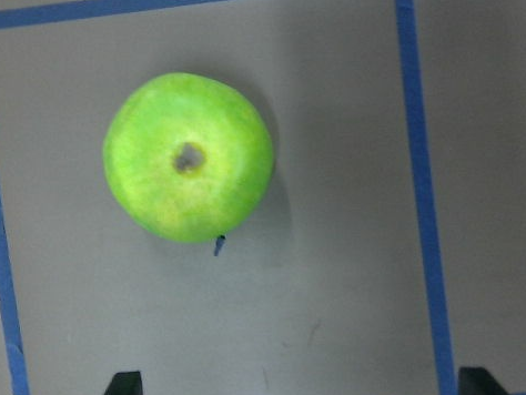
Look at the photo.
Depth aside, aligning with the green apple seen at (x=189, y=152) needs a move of 2 inches left and 3 inches up.
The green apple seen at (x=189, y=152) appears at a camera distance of 9 inches.
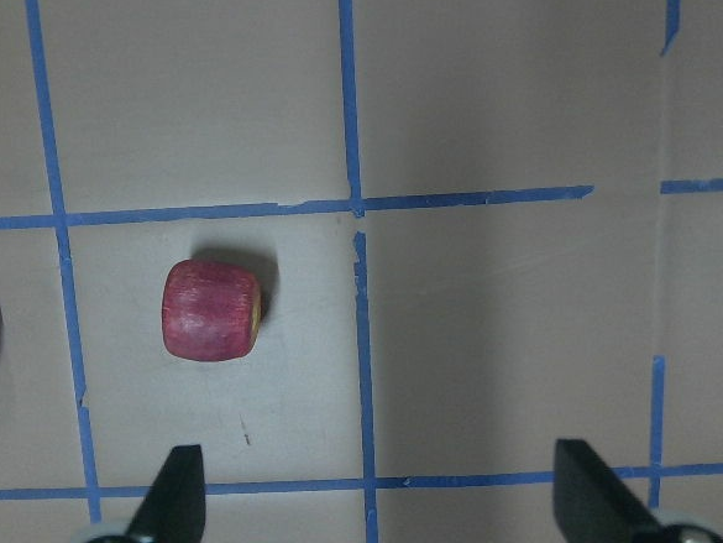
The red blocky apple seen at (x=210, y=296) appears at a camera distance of 16 inches.
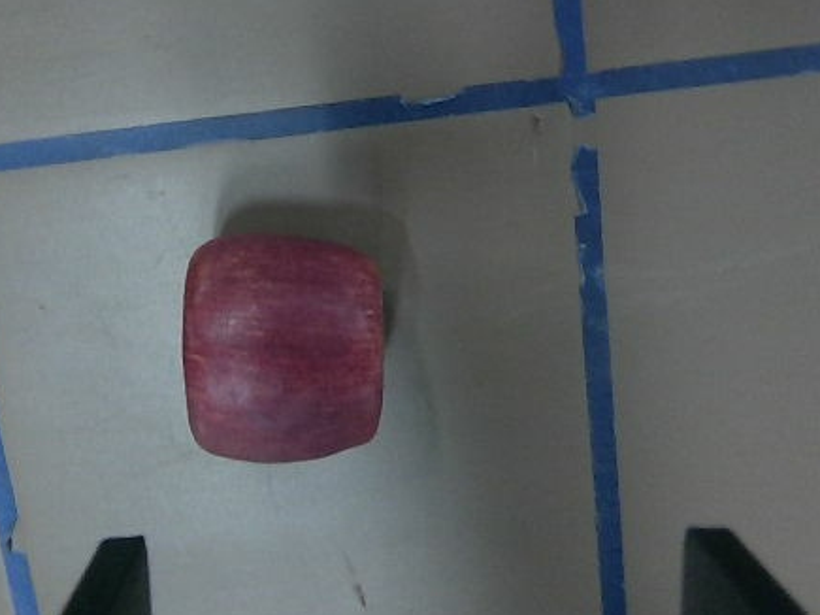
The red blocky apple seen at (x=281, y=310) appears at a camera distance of 11 inches.
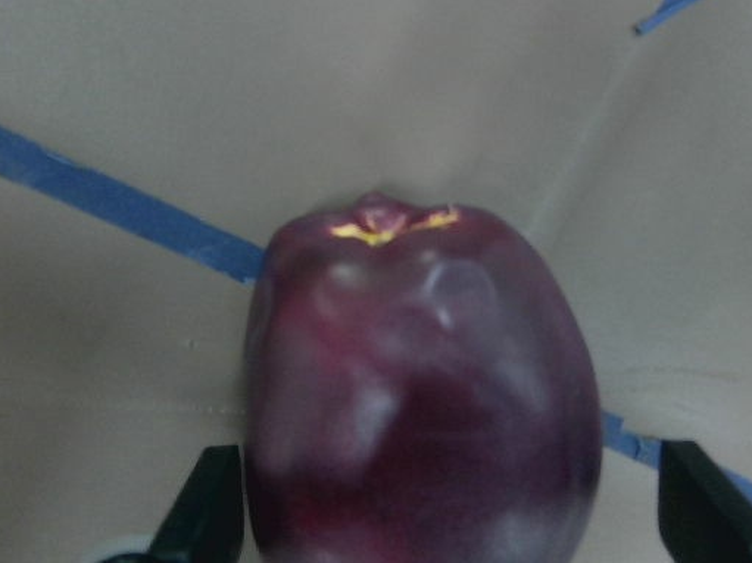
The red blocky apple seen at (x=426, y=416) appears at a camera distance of 6 inches.
